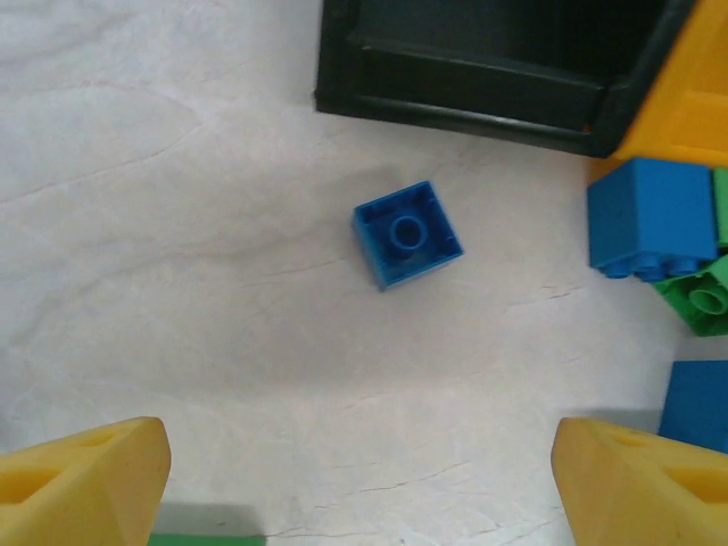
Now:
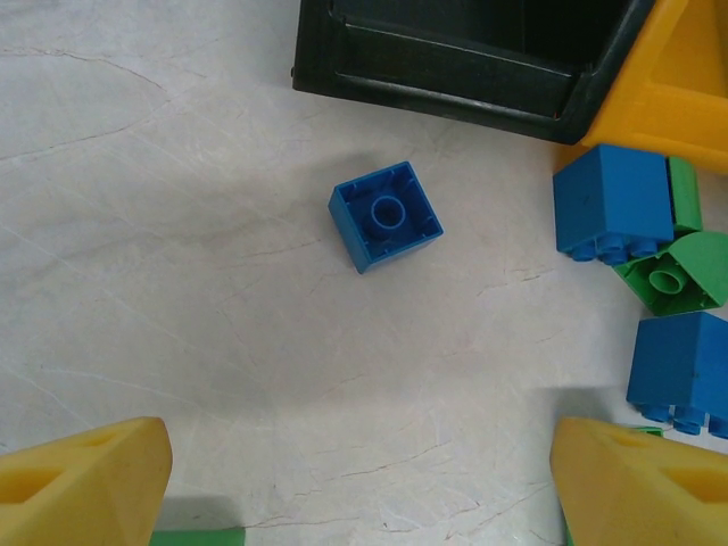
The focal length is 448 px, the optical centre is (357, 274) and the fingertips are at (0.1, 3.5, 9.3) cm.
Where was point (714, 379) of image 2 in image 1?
out of view
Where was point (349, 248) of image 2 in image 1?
[370, 267]
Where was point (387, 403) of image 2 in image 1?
[406, 420]
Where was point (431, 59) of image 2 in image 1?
[453, 77]
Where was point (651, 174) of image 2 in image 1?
[692, 188]
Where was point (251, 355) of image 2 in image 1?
[274, 371]
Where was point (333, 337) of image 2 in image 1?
[354, 354]
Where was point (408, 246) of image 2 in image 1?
[429, 266]
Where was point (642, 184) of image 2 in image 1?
[680, 199]
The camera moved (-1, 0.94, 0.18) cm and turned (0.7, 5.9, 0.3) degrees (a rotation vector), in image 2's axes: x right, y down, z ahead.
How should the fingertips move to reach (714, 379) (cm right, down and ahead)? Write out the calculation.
Same point in image 1: out of view, so can't triangulate
Depth by eye ~ 16.8 cm
Right of the camera ~ 13.6 cm
Down from the camera ~ 4.0 cm
Offset = (right, down, depth) - fingertips = (13.6, 4.0, 16.8) - (0.1, 3.5, 9.3) = (13.5, 0.5, 7.5) cm
Between the fingers? no
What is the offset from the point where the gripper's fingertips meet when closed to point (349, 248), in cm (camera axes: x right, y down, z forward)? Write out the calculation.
Same point in image 1: (370, 267)
Lens distortion: small
Without the rotation = (370, 267) rotated by (-0.7, -5.9, -0.3) degrees = (324, 273)
Shift in x = 324 - 349 = -25 px
Pixels from centre = 324 - 357 = -33 px
Depth = (focal length * move right - pixels from centre * move ahead) / shift = (448 * (-1) - (-33) * 0.18) / (-25) = (-448 - (-5.94)) / (-25) = -442.06 / (-25) = 17.7 cm
Right of the camera = (x - centre x) * depth / focal length = (349 - 357) * 17.7 / 448 = -0.3 cm
Down from the camera = (y - centre y) * depth / focal length = (248 - 274) * 17.7 / 448 = -1.0 cm
Offset = (right, down, depth) - fingertips = (-0.3, -1.0, 17.7) - (0.1, 3.5, 9.3) = (-0.4, -4.5, 8.4) cm
Between the fingers? no
